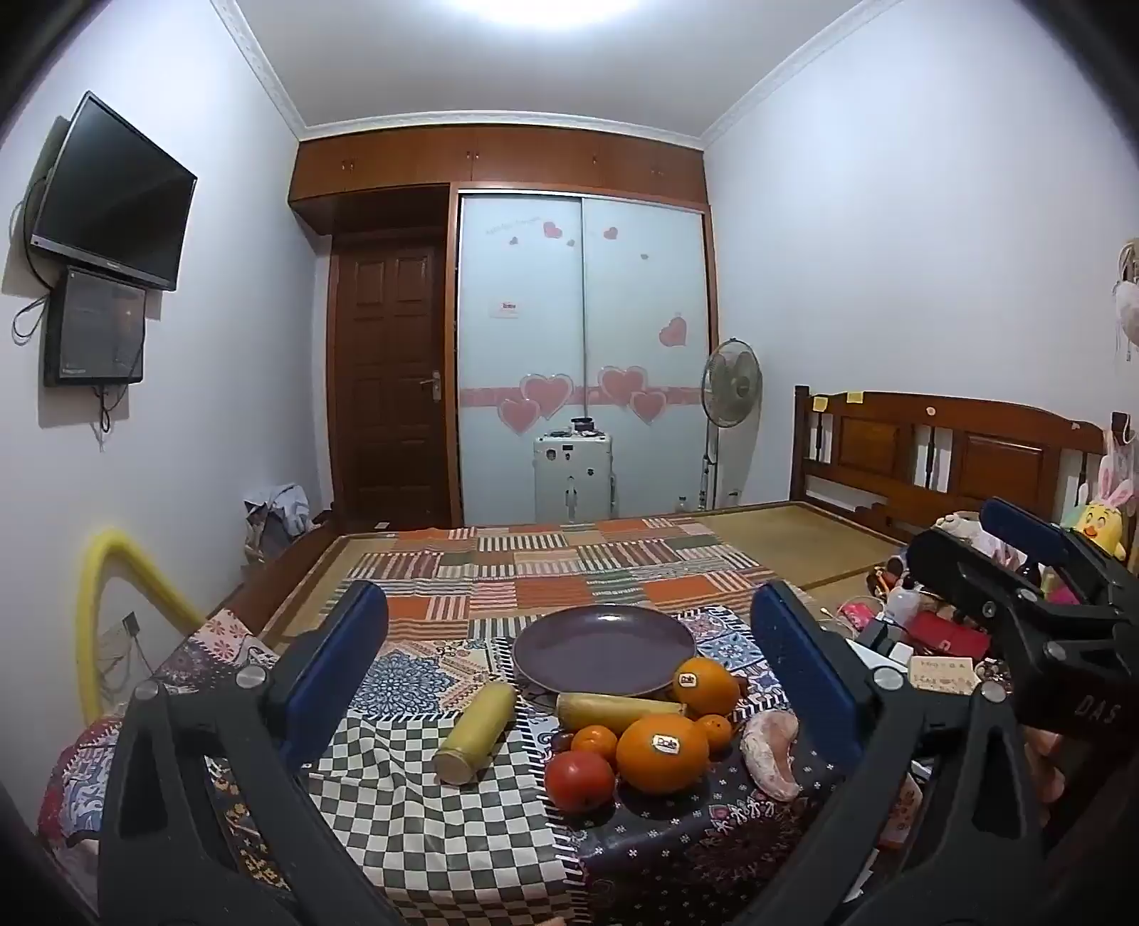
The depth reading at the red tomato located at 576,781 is 9.2 in.
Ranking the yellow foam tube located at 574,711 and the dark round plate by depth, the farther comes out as the dark round plate.
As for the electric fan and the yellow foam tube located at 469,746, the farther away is the electric fan.
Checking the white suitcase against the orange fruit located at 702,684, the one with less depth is the orange fruit.
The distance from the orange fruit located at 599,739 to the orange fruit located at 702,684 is 3.9 in.
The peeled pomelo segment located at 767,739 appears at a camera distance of 10.7 in.
